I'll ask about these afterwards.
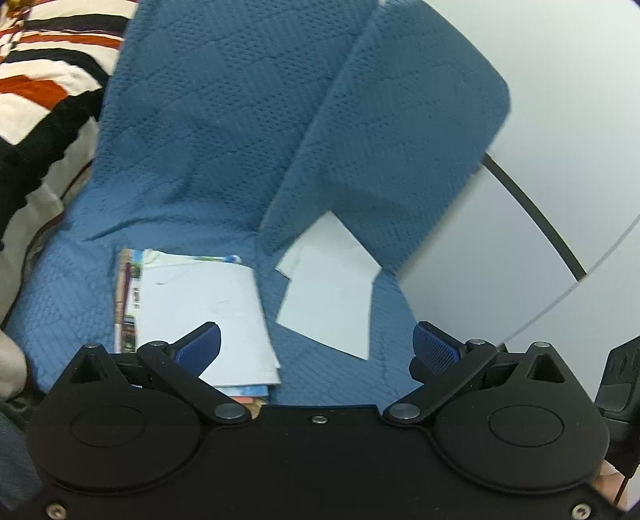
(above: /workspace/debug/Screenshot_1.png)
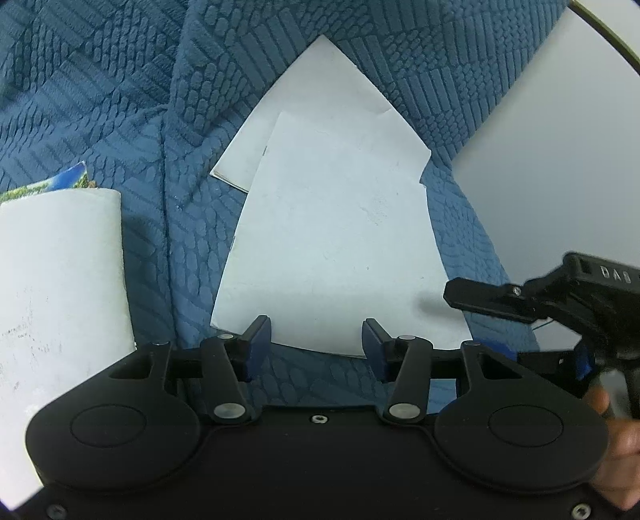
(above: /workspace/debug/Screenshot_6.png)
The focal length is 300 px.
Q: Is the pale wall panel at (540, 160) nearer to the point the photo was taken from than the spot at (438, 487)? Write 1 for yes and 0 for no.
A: 0
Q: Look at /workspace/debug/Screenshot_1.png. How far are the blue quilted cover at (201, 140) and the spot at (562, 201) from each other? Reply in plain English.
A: Around 71.7 cm, point to point.
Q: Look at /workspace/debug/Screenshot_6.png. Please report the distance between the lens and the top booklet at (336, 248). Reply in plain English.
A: Approximately 22.8 cm.
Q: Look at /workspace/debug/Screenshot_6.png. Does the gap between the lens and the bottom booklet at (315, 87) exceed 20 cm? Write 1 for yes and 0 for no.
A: 1
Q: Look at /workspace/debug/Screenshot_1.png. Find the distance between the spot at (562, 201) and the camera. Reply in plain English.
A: Roughly 45.5 cm from the viewpoint.
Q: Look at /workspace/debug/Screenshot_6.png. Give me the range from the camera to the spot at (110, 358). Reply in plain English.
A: 10.0 cm.
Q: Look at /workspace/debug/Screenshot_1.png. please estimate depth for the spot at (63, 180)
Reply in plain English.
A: It's roughly 37.2 cm from the lens.
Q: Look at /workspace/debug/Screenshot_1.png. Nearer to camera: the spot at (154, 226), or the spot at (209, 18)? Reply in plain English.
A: The spot at (209, 18) is nearer the lens.
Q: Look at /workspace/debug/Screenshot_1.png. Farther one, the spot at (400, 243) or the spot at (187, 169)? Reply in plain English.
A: The spot at (400, 243) is deeper.
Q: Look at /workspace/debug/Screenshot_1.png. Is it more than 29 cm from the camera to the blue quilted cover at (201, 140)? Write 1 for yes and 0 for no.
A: 1
